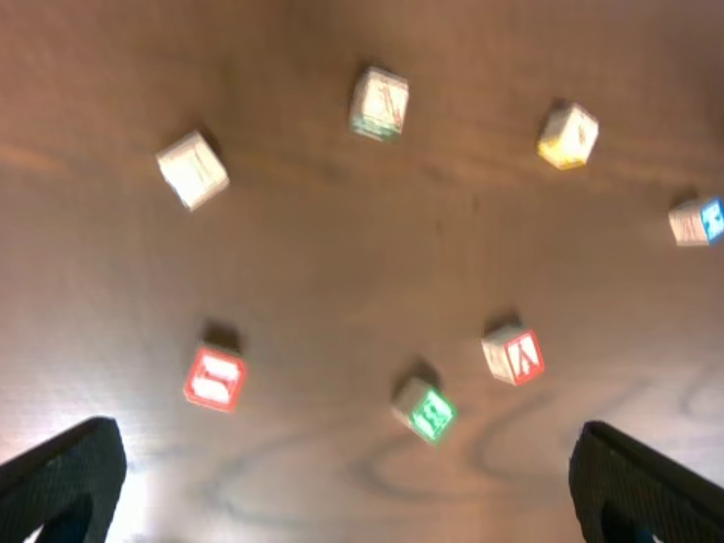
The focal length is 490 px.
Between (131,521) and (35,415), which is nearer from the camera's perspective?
(35,415)

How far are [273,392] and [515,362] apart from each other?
0.608 ft

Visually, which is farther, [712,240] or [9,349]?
[712,240]

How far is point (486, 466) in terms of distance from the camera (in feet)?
1.336

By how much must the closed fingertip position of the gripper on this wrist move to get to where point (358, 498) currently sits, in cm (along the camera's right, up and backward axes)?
(0.2, -13.7, -27.2)

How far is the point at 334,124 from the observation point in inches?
13.86

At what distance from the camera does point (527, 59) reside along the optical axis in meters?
0.410

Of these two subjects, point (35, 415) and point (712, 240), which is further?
point (712, 240)

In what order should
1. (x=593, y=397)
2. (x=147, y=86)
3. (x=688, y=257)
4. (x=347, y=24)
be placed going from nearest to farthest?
(x=147, y=86), (x=347, y=24), (x=593, y=397), (x=688, y=257)

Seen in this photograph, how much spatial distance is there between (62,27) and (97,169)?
0.087m

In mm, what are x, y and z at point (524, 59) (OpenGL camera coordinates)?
(134, 175, -409)

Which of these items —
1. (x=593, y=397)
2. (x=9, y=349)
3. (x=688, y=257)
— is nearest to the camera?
(x=9, y=349)

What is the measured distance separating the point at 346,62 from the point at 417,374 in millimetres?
239

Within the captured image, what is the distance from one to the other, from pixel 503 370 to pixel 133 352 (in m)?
0.272

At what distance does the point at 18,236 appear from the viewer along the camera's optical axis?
284 millimetres

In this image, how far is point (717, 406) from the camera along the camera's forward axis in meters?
0.504

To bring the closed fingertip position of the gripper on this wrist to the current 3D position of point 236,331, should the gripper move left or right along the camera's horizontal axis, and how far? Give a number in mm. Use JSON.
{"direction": "left", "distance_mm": 81}

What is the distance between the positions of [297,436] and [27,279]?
202 mm

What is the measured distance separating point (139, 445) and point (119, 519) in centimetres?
4.9

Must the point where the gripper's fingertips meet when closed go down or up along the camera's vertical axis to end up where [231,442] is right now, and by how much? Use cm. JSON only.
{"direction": "down", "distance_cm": 8.4}

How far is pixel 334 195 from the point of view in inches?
13.92

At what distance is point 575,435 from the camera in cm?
44.0

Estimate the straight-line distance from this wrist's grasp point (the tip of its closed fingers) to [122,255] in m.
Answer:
0.260

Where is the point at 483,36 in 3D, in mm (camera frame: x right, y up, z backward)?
(97, 188, -395)

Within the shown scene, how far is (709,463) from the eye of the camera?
1.646ft

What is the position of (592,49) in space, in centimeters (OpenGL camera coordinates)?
(20.1, 19.5, -43.4)

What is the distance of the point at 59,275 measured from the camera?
292 mm
